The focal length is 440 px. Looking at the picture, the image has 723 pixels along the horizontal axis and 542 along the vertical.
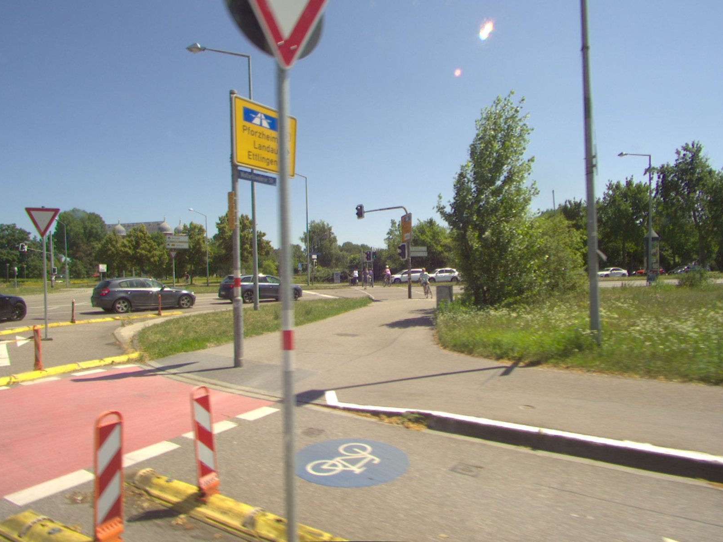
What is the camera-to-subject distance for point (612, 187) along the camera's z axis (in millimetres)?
64998

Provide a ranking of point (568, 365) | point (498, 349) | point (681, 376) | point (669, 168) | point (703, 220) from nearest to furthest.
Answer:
point (681, 376) → point (568, 365) → point (498, 349) → point (703, 220) → point (669, 168)

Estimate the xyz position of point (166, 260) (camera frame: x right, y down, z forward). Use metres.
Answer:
(-31.15, -1.62, 70.37)

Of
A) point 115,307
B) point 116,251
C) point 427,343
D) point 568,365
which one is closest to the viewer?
point 568,365

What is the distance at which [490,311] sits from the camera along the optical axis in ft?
38.8

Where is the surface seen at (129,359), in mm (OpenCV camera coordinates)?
(-4307, 1587, 8118)

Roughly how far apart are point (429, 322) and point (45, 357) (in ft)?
29.9

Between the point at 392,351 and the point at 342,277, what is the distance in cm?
5470

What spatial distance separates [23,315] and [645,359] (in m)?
18.3

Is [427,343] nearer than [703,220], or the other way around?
[427,343]

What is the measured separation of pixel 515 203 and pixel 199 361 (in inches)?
373

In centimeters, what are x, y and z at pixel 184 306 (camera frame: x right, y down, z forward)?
(-793, 152, 1971)

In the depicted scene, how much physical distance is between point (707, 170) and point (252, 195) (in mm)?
33621

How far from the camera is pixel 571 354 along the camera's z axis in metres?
6.90

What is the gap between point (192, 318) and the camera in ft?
44.7

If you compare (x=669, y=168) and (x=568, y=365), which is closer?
(x=568, y=365)

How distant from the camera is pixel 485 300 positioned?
1409 centimetres

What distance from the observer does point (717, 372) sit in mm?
5515

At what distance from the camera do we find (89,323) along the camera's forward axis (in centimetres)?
1400

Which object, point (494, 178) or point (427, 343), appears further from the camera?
point (494, 178)

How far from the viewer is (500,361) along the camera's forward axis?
717 cm

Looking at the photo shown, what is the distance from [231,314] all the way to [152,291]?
5519 millimetres

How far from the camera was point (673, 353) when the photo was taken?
248 inches
